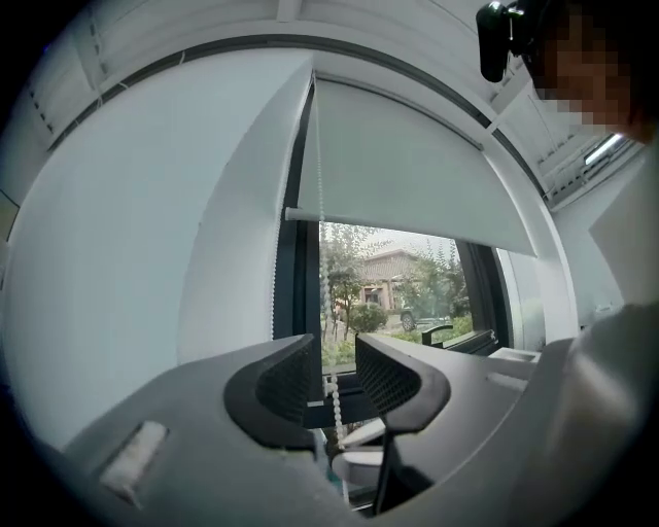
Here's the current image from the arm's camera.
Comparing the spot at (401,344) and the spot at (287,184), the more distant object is the spot at (287,184).
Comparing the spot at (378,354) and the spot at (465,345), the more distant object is the spot at (465,345).
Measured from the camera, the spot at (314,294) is 31.4 centimeters away.
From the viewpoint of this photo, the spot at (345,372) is 29.1 centimeters away.
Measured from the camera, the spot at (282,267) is 27.6 centimeters away.
